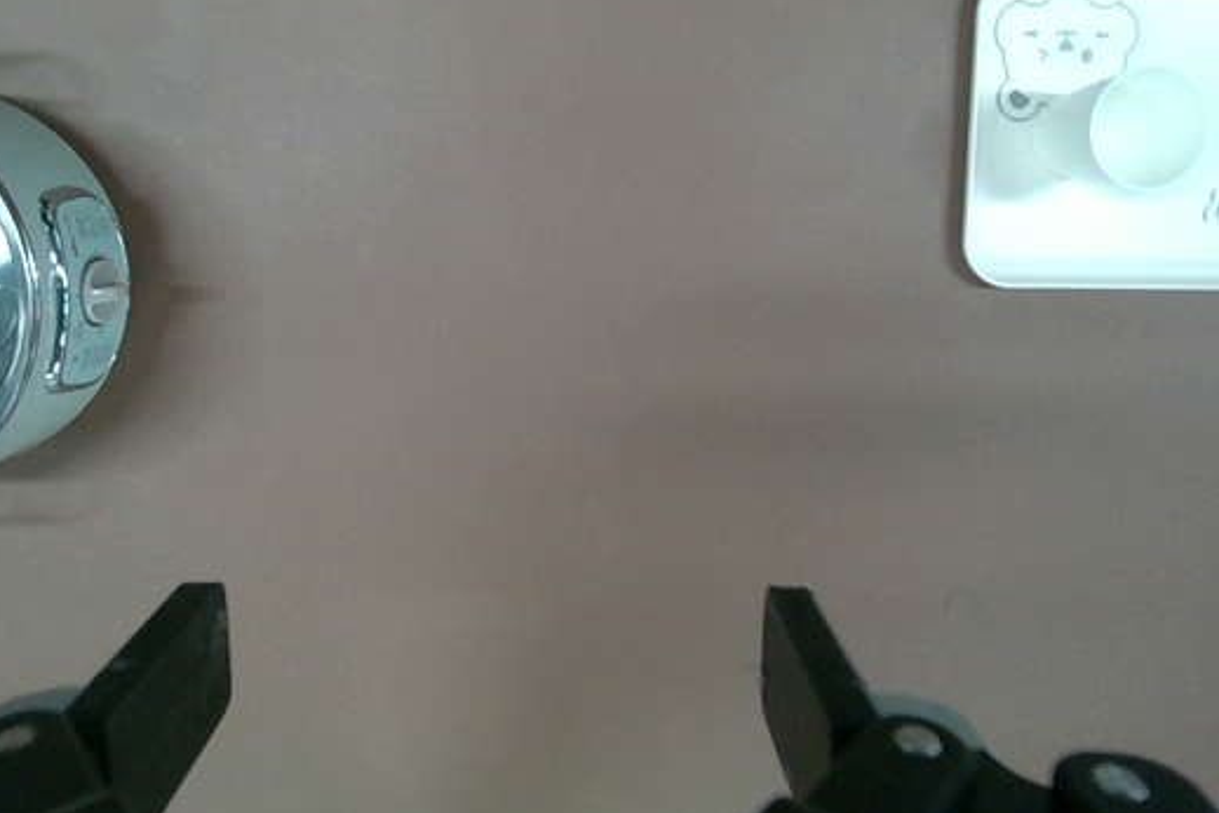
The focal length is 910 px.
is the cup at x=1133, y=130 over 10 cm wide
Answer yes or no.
No.
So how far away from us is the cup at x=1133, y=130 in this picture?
58.2 cm.
